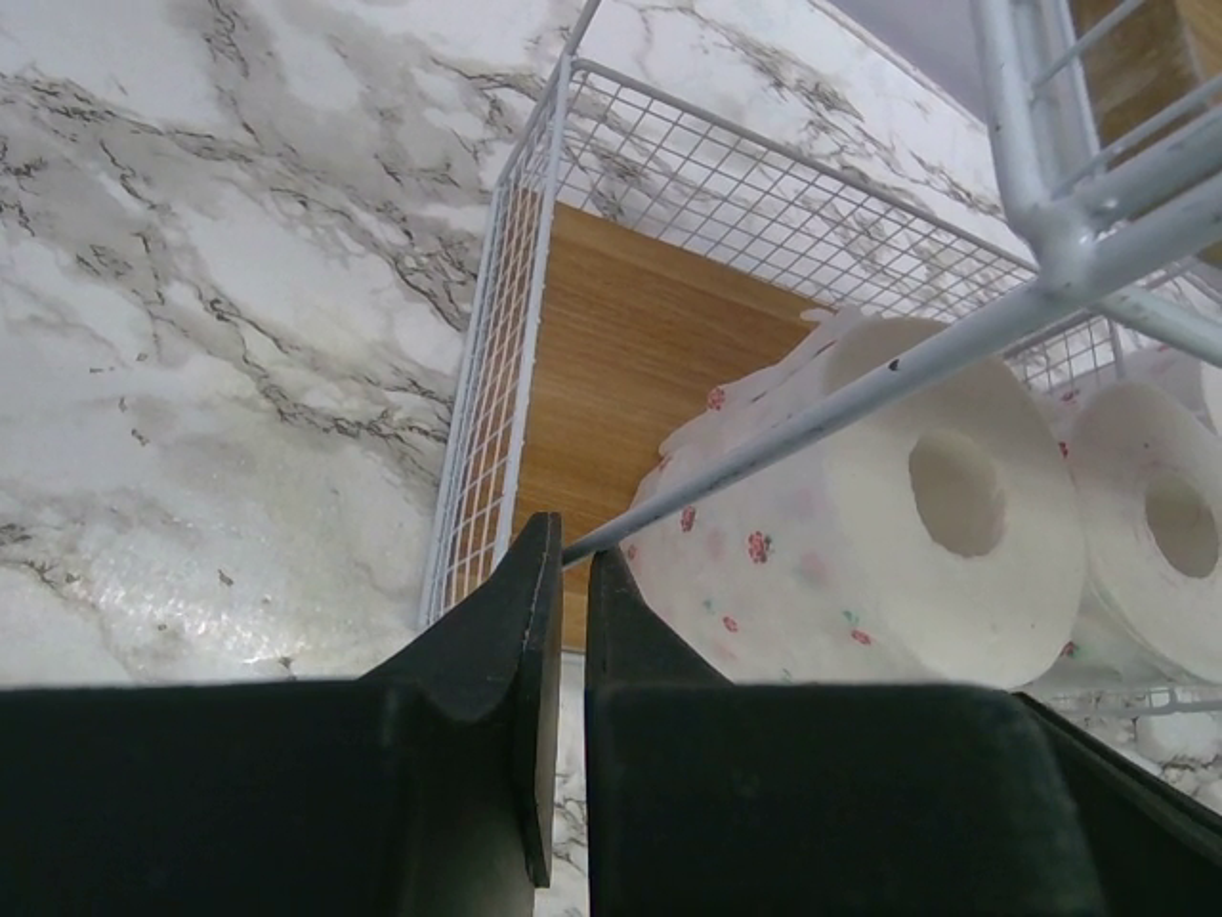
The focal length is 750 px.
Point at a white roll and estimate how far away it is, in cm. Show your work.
Position in the image: (1142, 459)
Edges: (1130, 383), (1130, 684)
Size in pixels = 684 - 383 = 301 px
Physical size ~ 10.8 cm
Depth = focal length * physical size / size in pixels = 750 * 10.8 / 301 = 26.9 cm
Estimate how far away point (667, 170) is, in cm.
38.3
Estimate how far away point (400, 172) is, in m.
0.313
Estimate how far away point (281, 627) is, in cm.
24.3
